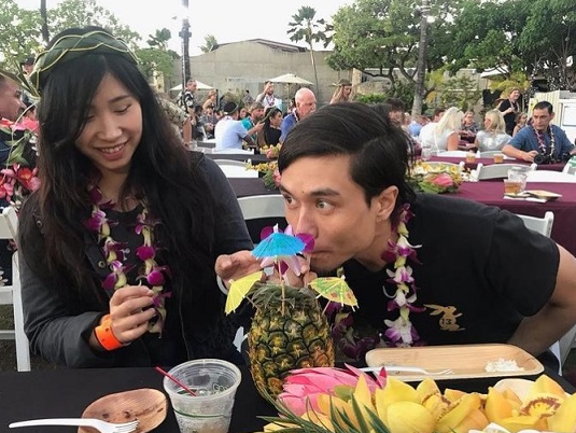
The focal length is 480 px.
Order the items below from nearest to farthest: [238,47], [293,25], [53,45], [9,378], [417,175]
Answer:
[9,378], [53,45], [417,175], [238,47], [293,25]

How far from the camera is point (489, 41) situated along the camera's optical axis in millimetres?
23154

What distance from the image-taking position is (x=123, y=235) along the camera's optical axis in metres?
1.71

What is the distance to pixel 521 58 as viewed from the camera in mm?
23236

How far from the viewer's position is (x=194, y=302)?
1751 mm

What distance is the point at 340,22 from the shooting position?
31.3 metres

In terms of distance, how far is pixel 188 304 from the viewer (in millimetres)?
1734

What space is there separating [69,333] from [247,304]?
1.71ft

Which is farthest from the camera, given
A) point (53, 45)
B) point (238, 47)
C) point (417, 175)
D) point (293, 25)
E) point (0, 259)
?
point (293, 25)

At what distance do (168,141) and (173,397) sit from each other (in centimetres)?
104

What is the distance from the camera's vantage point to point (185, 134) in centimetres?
691

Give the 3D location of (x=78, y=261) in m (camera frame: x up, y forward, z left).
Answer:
(-0.15, 1.59, 0.68)

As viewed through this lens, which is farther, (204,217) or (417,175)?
(417,175)

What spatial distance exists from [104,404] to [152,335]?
669 mm

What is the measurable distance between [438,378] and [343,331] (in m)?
0.51

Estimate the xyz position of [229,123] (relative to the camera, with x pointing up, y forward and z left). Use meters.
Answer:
(1.55, 8.04, 0.97)

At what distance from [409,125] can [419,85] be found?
24.6 ft

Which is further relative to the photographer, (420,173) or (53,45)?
(420,173)

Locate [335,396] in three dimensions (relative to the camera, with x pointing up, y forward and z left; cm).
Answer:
(-25, 66, -6)

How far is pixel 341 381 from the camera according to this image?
0.72m

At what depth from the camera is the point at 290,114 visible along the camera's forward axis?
308 inches

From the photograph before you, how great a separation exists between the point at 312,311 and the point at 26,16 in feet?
85.4

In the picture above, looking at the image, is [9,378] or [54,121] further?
[54,121]
